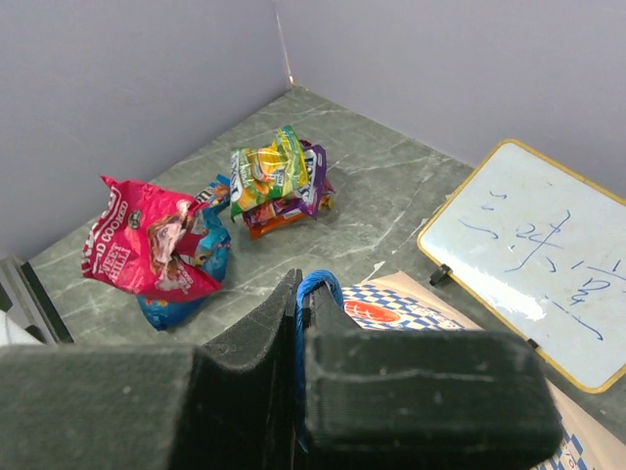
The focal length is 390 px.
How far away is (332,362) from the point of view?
1.38 inches

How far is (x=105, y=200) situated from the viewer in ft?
2.606

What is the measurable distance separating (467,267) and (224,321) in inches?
14.52

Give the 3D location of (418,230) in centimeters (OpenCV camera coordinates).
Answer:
(16.5, -0.3, 65.1)

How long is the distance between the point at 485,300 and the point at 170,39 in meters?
0.719

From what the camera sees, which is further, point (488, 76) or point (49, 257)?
point (49, 257)

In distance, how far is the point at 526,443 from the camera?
33 millimetres

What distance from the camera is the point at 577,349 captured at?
45.9cm

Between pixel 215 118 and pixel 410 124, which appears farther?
pixel 215 118

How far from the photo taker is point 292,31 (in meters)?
0.869

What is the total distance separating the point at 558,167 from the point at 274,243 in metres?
0.445

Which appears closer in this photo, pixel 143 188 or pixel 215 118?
pixel 143 188

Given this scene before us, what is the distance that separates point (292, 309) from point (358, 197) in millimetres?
621

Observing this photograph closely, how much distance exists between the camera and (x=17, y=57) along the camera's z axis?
58.1 centimetres

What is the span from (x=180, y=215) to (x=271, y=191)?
0.149 m

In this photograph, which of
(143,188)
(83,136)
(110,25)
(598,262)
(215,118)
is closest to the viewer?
(598,262)

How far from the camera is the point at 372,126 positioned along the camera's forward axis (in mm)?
837

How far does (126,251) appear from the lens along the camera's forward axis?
541 mm

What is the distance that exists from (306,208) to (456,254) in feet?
0.778

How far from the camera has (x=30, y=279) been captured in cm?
69.2

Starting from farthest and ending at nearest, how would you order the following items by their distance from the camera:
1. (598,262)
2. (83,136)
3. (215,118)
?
1. (215,118)
2. (83,136)
3. (598,262)

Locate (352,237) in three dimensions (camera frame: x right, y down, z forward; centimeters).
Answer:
(5.5, 0.9, 65.8)

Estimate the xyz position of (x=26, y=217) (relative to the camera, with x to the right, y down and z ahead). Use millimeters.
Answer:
(-543, -27, 704)
